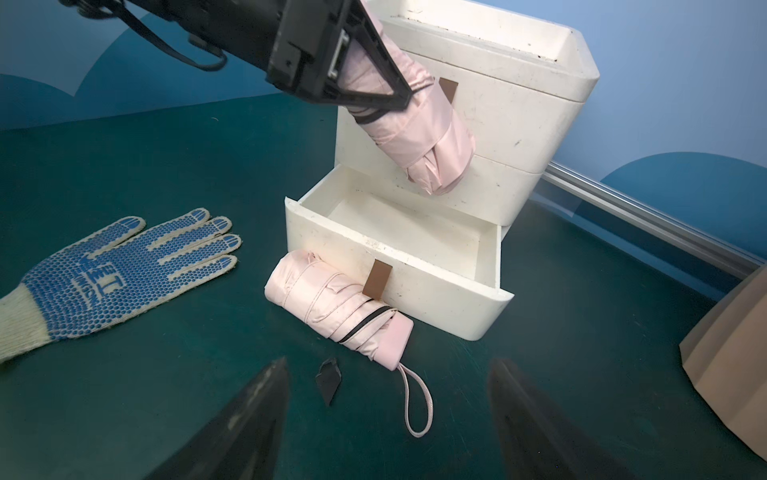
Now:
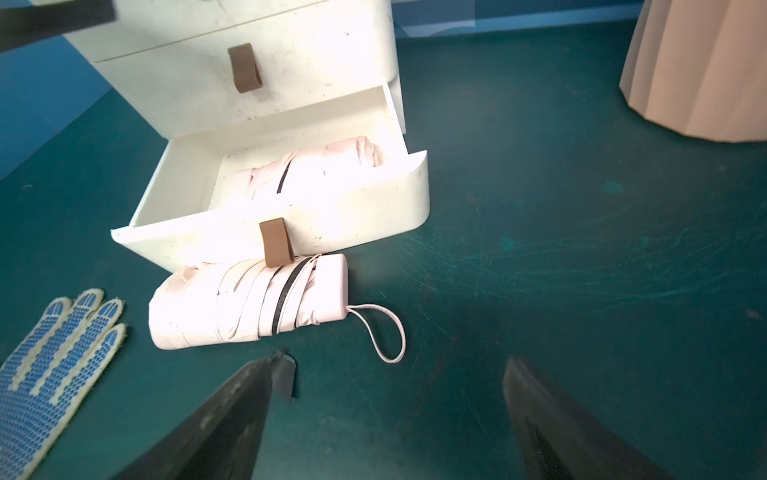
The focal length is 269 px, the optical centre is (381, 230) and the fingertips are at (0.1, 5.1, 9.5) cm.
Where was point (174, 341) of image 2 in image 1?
[278, 295]
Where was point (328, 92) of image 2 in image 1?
[459, 205]
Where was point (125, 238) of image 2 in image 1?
[292, 207]
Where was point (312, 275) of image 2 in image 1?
[388, 321]
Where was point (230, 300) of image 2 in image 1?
[331, 297]
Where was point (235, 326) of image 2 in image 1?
[322, 317]
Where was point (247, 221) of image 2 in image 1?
[370, 253]
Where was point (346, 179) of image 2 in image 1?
[451, 273]
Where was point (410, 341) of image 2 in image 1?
[433, 428]
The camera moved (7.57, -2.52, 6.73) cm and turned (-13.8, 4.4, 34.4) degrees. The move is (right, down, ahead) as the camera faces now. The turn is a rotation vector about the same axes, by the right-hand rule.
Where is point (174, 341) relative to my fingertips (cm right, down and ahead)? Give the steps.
In image 1: (278, 295)
Lens distortion: small
With the camera's turn undone = (278, 295) rotated by (13.8, -4.4, -34.4) degrees = (296, 285)
Shift in x = 296 - 174 = 122 px
Pixels from centre = 296 - 381 = -85 px
Depth = (focal length * move right - pixels from centre * move ahead) / shift = (269 * 7.57 - (-85) * 6.73) / 122 = (2036.33 - (-572.05)) / 122 = 2608.38 / 122 = 21.4 cm
Right of the camera ≈ -16.6 cm
Down from the camera ≈ 8.3 cm
Offset = (right, down, depth) - fingertips = (-16.6, 8.3, 21.4) - (0.1, 5.1, 9.5) = (-16.7, 3.2, 11.9) cm
Between the fingers? no
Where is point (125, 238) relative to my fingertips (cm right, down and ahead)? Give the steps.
In image 1: (292, 207)
Lens distortion: small
With the camera's turn undone = (292, 207) rotated by (13.8, -4.4, -34.4) degrees = (250, 207)
Shift in x = 250 - 125 = 125 px
Pixels from centre = 250 - 381 = -131 px
Depth = (focal length * move right - pixels from centre * move ahead) / shift = (269 * 7.57 - (-131) * 6.73) / 125 = (2036.33 - (-881.63)) / 125 = 2917.96 / 125 = 23.3 cm
Right of the camera = (x - centre x) * depth / focal length = (125 - 381) * 23.3 / 269 = -22.2 cm
Down from the camera = (y - centre y) * depth / focal length = (238 - 230) * 23.3 / 269 = 0.7 cm
Offset = (right, down, depth) - fingertips = (-22.2, 0.7, 23.3) - (0.1, 5.1, 9.5) = (-22.3, -4.4, 13.8) cm
Between the fingers? no
